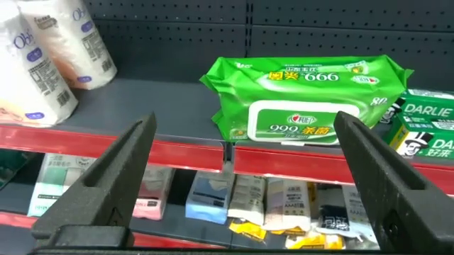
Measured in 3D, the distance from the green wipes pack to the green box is 15.1 centimetres.
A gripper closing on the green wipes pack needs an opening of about 10.9 centimetres.
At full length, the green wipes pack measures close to 18.9 centimetres.
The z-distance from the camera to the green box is 27.2 centimetres.
